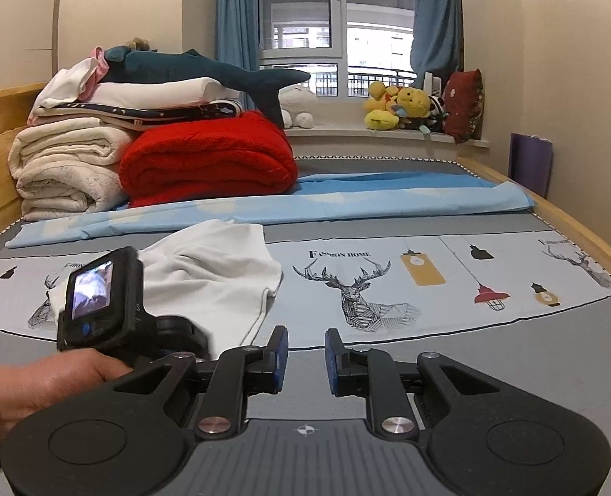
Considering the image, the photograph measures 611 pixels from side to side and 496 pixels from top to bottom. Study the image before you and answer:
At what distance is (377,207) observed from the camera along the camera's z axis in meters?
0.79

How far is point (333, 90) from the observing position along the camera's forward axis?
2.00 m

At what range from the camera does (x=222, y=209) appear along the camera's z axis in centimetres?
81.4

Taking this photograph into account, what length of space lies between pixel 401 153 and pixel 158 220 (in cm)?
109.6

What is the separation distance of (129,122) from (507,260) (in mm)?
1169

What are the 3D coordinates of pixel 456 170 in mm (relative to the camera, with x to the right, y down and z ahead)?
(658, -343, 1221)

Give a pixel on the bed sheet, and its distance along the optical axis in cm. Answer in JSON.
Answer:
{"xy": [435, 307], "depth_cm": 45.8}

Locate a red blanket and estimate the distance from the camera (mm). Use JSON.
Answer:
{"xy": [210, 157], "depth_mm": 849}

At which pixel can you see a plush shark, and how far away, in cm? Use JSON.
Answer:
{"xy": [194, 68], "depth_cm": 91.5}

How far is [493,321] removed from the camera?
16.40 inches

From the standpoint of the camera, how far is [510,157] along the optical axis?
1.12 m

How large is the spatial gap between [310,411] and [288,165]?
29.45 inches

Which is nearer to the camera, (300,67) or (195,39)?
(195,39)

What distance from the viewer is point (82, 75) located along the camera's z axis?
77.7 cm

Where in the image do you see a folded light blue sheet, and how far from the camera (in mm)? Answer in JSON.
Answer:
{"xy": [310, 199], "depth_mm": 849}

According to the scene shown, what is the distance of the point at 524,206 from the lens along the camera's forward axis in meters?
0.81

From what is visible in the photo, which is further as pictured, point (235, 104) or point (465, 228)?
point (235, 104)

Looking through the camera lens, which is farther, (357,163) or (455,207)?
(357,163)

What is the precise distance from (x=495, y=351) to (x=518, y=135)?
1.17 m

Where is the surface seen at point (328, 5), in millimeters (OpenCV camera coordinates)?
(161, -1729, 1720)

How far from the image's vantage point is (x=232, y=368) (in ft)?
0.27
